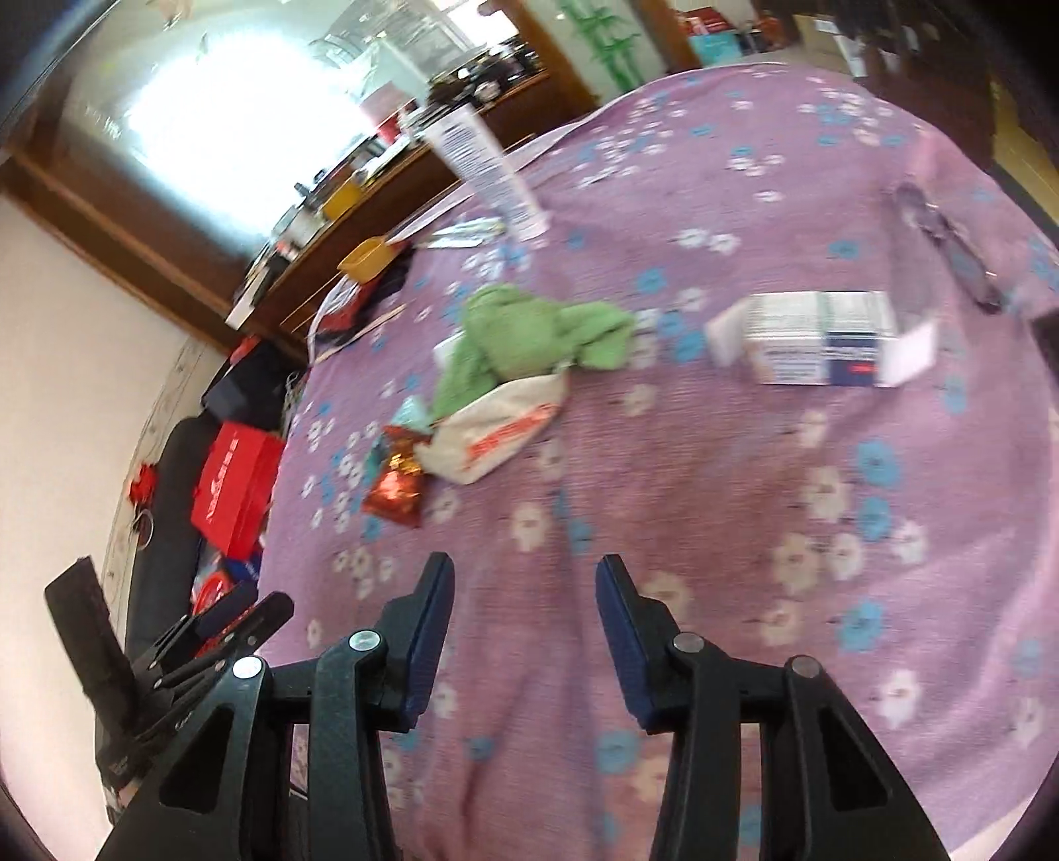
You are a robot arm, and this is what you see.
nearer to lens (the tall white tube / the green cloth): green cloth
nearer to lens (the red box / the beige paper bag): beige paper bag
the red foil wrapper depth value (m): 0.277
